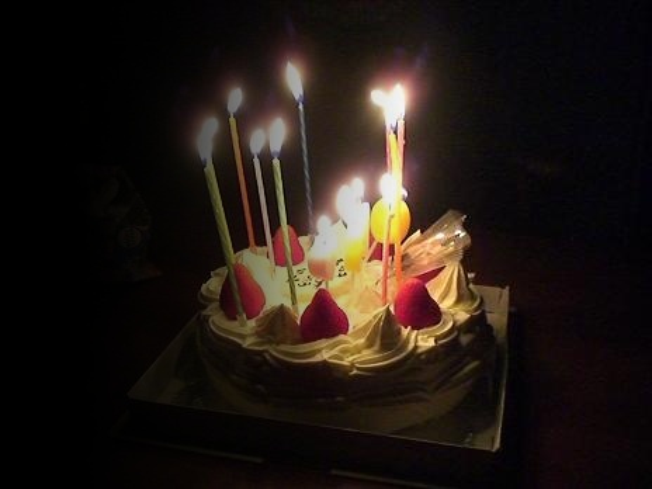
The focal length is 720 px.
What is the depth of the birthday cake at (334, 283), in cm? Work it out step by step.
Edge pixels: (291, 64), (291, 407)
Real span ≈ 21.1 cm
Span in the image = 407 − 64 = 343 px
Distance = focal length × real span ÷ span in the image = 720 × 21.1 ÷ 343 = 44.3 cm
